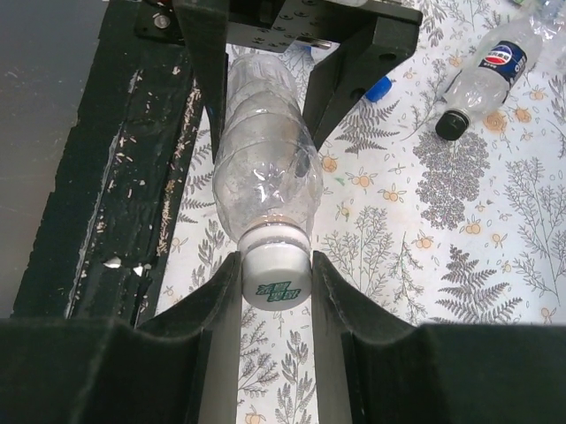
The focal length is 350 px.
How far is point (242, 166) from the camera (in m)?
0.160
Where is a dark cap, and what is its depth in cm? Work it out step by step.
Location: (453, 124)
Edges: (441, 117), (463, 134)
Span in the image = sqrt((463 - 441)^2 + (134 - 117)^2) = 28 px
Physical span ≈ 3.0 cm
Depth = focal length * physical span / span in the image = 350 * 3.0 / 28 = 37.5 cm
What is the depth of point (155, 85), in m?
0.418
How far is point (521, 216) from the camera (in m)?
0.385
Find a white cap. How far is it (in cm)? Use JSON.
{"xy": [276, 264], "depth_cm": 13.0}
